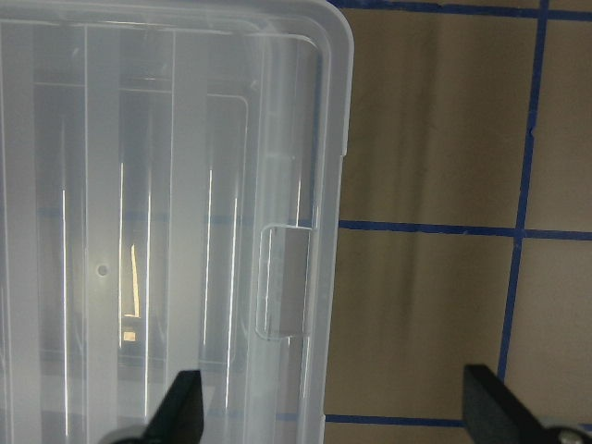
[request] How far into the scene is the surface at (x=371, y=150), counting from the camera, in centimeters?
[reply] About 48.2 centimeters.
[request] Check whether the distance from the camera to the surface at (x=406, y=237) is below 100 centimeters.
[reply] Yes.
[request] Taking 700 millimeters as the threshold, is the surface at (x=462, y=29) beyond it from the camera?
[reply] No.
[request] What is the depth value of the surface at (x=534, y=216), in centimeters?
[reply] About 49.4 centimeters.
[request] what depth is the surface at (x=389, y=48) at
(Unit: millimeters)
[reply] About 467 millimeters.
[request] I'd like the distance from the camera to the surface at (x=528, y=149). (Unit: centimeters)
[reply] About 48.3 centimeters.
